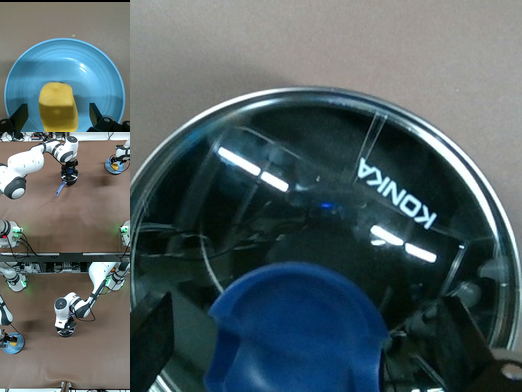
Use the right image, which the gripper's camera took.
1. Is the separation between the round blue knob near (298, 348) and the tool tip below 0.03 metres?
Yes.
